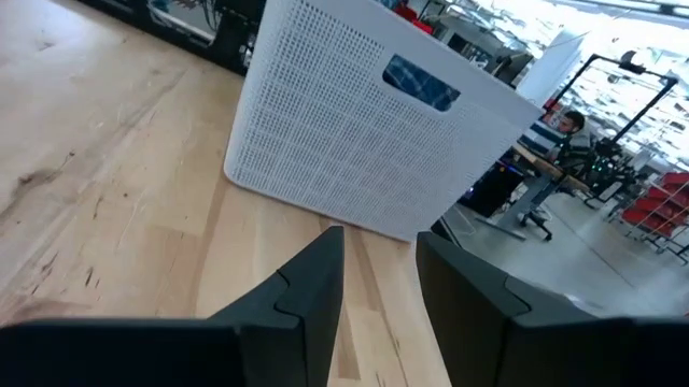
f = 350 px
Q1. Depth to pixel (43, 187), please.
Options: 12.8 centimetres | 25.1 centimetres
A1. 25.1 centimetres

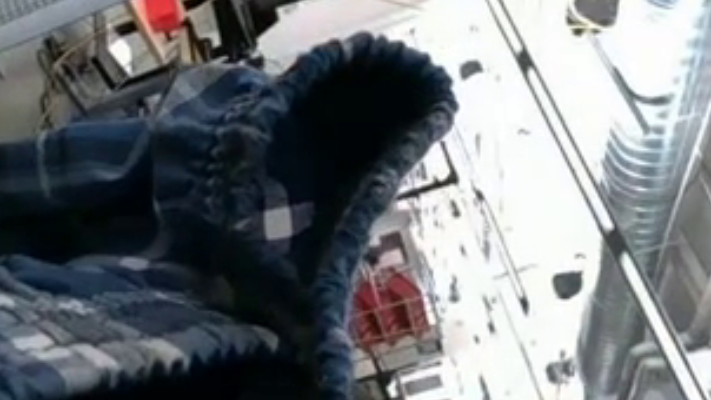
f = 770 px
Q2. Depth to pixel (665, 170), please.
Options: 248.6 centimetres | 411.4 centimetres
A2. 411.4 centimetres

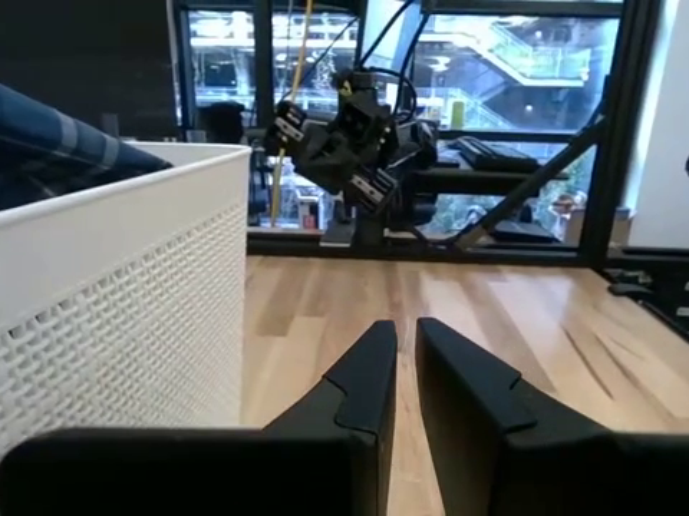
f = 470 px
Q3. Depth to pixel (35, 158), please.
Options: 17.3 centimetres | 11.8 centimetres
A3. 17.3 centimetres

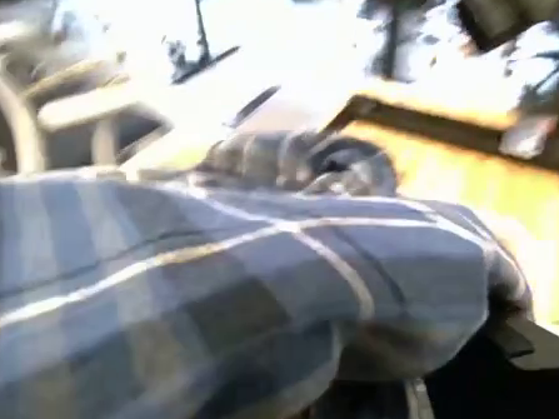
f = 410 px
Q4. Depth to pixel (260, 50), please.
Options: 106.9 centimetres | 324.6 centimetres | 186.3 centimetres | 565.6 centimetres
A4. 324.6 centimetres

